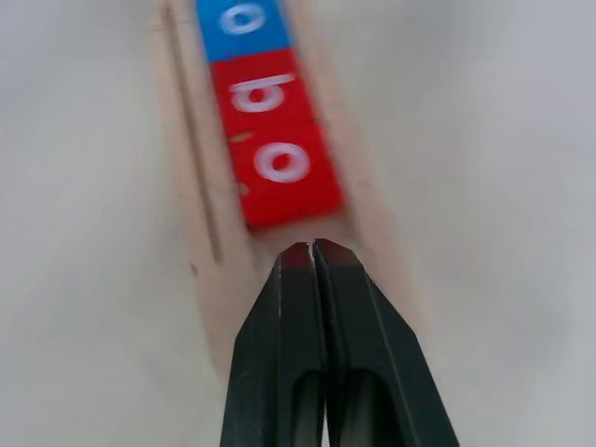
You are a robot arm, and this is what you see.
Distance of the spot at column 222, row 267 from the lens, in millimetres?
roughly 106 mm
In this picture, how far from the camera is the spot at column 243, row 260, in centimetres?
roughly 10.4 cm
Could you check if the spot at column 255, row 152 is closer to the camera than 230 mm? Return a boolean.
true
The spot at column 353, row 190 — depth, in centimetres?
roughly 12.1 cm
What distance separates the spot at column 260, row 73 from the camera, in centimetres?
roughly 12.1 cm
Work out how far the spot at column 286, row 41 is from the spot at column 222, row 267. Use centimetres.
roughly 8.6 cm
